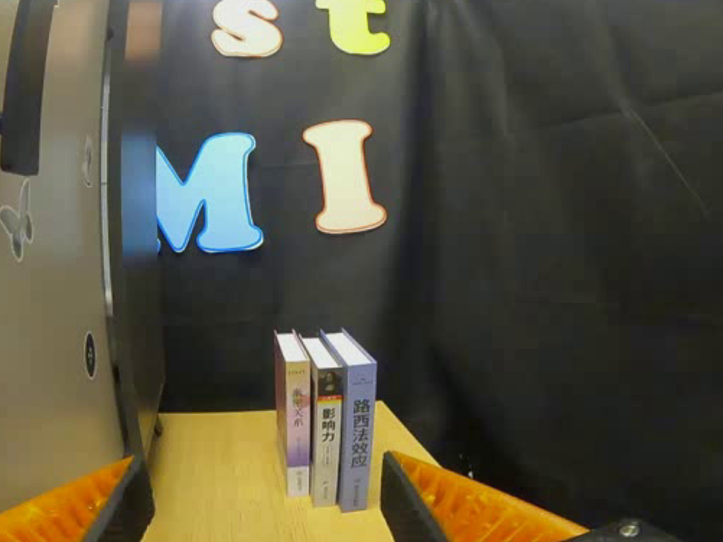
Distance (point (492, 16), the bar handle at (31, 58)): 1096 millimetres
Distance (point (541, 46), point (55, 251)): 973 millimetres
Distance (point (328, 451), point (370, 198)): 681 millimetres
Distance (point (391, 6), point (243, 190)): 761 millimetres
